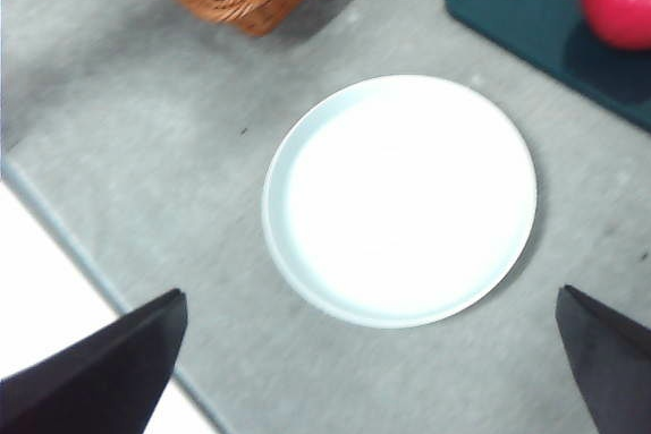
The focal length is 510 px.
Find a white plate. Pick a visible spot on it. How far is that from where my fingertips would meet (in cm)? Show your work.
Where the fingertips would meet: pixel (376, 303), depth ~ 12.3 cm
White plate: pixel (399, 198), depth ~ 35.9 cm
Forward = object depth - fingertip depth = 35.9 - 12.3 = 23.6 cm
Right of the fingertips ~ 1.9 cm
Down from the fingertips ~ -1.7 cm
Total distance = sqrt(forward**2 + right**2 + down**2) = sqrt(23.6**2 + 1.9**2 + (-1.7)**2) = 23.7 cm
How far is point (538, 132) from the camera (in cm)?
36.5
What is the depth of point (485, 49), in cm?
40.1
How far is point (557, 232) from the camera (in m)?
0.335
